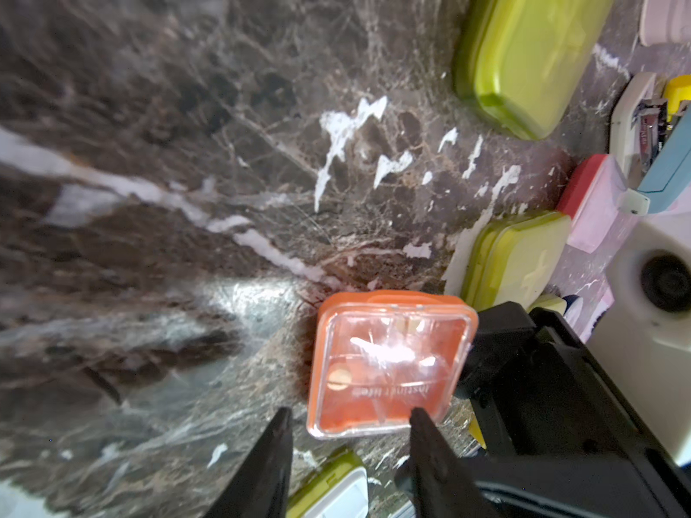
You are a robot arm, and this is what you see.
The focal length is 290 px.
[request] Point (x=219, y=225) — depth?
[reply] 8.4 centimeters
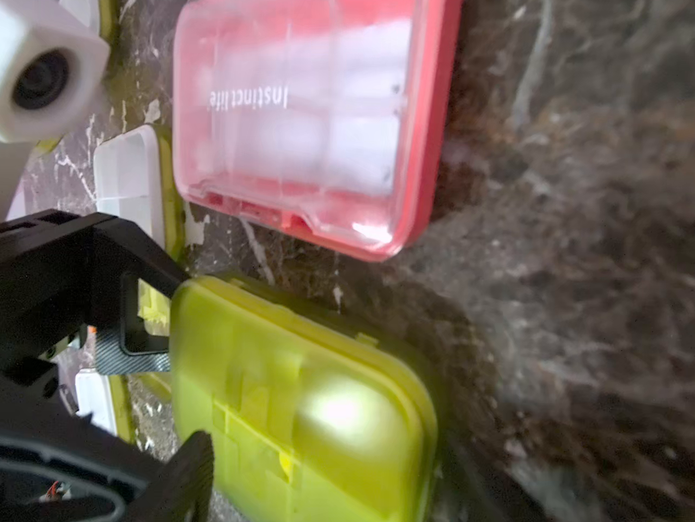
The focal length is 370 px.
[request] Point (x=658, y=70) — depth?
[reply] 6.7 centimeters
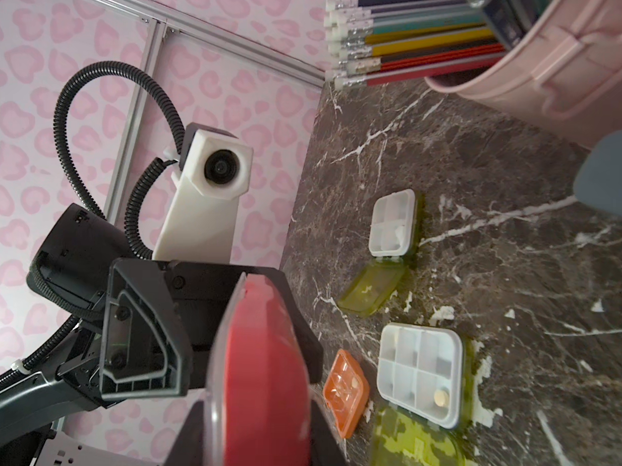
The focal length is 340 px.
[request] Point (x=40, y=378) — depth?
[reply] 26.6 centimeters
